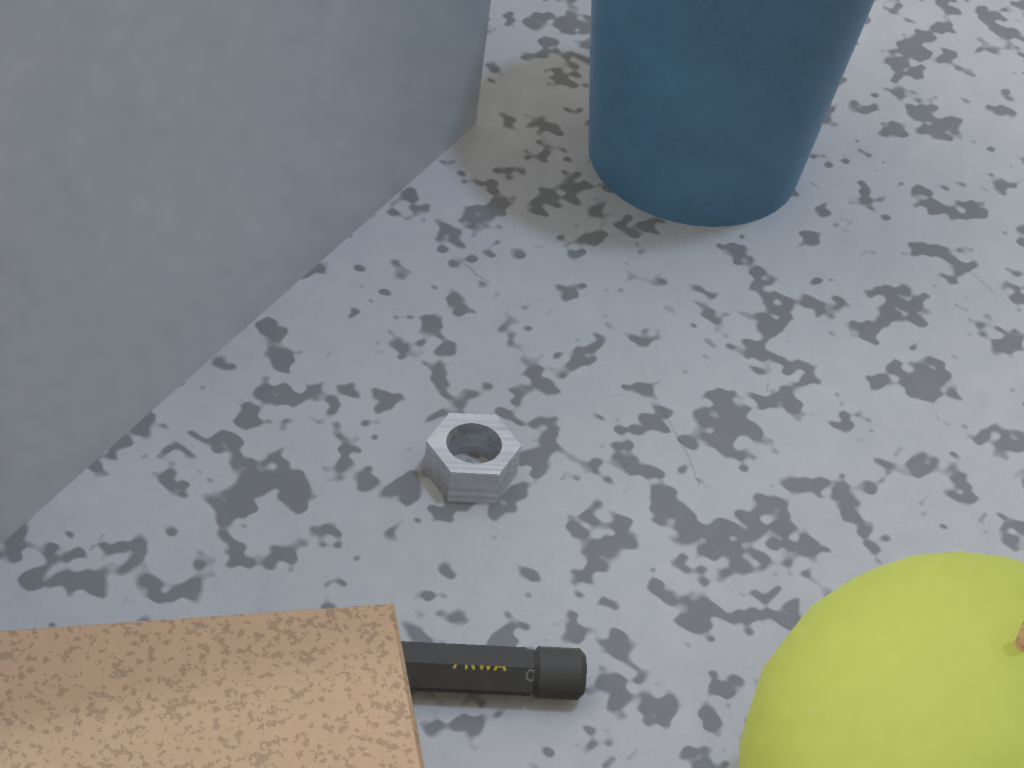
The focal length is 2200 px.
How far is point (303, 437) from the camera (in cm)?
43.4
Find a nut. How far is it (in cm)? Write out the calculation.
Location: (477, 441)
Edges: (425, 455), (518, 460)
Size in the image = √((518 - 425)² + (460 - 455)²) = 93 px
Actual size ≈ 1.8 cm
Depth = focal length · actual size / size in the image = 2200 · 1.8 / 93 = 42.6 cm
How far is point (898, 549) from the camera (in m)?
0.430
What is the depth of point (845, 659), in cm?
33.2
